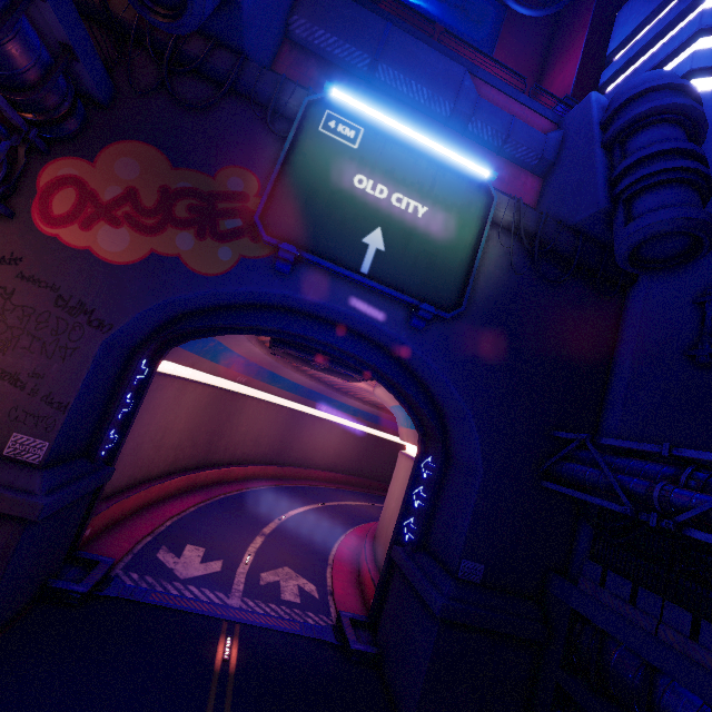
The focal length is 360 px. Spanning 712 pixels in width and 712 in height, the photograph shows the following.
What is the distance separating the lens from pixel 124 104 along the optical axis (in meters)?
11.2

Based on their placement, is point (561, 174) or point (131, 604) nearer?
point (131, 604)

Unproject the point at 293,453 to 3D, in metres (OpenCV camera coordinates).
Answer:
(-7.34, 11.36, 41.56)

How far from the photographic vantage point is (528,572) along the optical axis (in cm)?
1312

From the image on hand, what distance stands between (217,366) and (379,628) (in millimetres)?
17447

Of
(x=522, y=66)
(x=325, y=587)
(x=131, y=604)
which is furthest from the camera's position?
(x=522, y=66)

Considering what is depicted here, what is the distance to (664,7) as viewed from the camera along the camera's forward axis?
20516 mm

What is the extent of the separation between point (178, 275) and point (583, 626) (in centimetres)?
1752

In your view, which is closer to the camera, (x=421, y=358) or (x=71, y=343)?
(x=71, y=343)

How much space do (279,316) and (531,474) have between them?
11.5 m

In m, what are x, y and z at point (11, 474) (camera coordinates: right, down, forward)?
(-9.17, 3.15, 9.48)

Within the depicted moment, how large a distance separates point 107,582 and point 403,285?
15.4m

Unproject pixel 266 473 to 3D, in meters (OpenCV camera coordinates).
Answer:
(-9.34, 12.24, 37.12)

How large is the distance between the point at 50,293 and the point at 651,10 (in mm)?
33788

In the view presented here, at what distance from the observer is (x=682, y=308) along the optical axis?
45.8 ft

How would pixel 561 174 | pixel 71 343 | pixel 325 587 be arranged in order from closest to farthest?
1. pixel 71 343
2. pixel 561 174
3. pixel 325 587

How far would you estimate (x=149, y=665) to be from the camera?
10.5m

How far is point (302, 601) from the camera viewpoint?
1677 centimetres

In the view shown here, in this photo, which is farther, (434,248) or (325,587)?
(325,587)

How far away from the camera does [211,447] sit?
1126 inches

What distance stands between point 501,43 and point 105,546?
42.3 metres

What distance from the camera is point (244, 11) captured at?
34.7 ft

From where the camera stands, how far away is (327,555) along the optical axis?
23.1m
